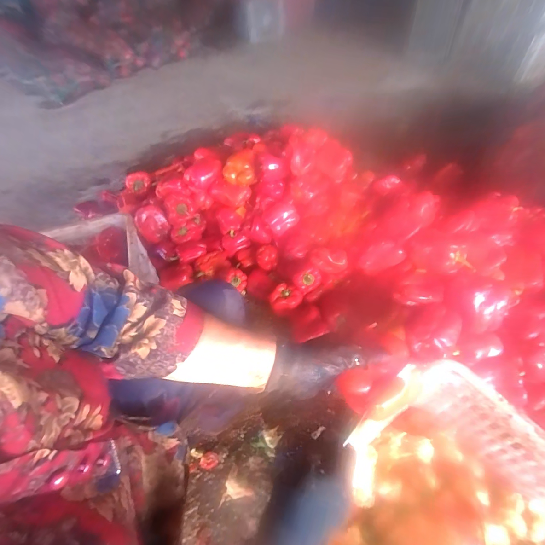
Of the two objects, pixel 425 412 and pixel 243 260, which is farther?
pixel 243 260

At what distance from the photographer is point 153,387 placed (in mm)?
383

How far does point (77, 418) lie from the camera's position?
8.56 inches

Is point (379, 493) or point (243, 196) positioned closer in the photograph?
point (379, 493)

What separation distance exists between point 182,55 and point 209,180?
1.833m

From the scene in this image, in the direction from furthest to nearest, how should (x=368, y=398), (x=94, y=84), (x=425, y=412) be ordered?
(x=94, y=84) → (x=425, y=412) → (x=368, y=398)

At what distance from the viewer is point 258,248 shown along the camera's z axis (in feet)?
3.069

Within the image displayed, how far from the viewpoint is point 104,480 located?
0.811ft

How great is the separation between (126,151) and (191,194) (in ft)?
2.849

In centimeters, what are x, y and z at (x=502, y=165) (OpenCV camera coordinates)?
(78.1, -36.3, 107.2)

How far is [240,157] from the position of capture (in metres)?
0.918

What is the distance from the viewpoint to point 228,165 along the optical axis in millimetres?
916

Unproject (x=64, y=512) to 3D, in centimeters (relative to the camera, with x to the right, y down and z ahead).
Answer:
(-12.6, 14.6, 19.2)

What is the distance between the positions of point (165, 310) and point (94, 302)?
70 millimetres

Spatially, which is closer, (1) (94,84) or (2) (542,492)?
(2) (542,492)

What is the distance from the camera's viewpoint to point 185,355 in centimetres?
33.6

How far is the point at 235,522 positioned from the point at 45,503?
563 mm

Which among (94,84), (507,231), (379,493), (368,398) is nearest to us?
(368,398)

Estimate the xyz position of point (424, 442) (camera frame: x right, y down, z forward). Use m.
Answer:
(0.262, 0.293, 0.543)

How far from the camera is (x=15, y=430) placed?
16.5cm

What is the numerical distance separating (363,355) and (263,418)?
46.0cm

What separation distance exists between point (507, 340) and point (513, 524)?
0.387 metres

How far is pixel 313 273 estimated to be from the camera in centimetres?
82.3
